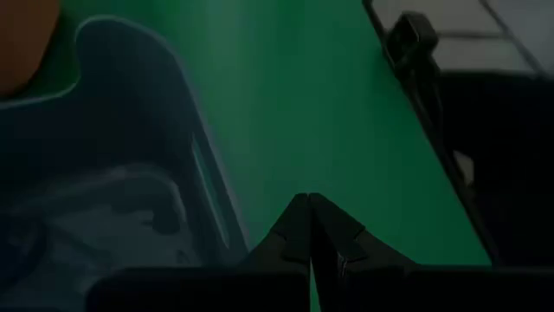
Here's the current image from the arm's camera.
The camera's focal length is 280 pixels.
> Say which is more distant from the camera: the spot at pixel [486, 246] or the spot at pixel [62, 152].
My answer is the spot at pixel [486, 246].
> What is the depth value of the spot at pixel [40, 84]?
Approximately 0.250 meters.
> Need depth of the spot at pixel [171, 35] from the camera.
Approximately 0.302 meters.
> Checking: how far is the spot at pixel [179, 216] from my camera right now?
0.214 meters.
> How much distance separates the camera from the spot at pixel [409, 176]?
The depth is 0.263 meters.
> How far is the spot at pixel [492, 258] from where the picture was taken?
Somewhere near 0.236 meters.
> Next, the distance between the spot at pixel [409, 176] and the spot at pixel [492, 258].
Around 0.094 meters.
